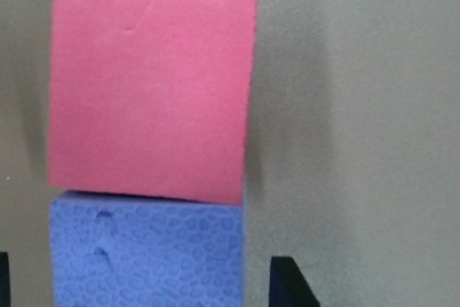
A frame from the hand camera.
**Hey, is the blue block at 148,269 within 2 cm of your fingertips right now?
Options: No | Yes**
No

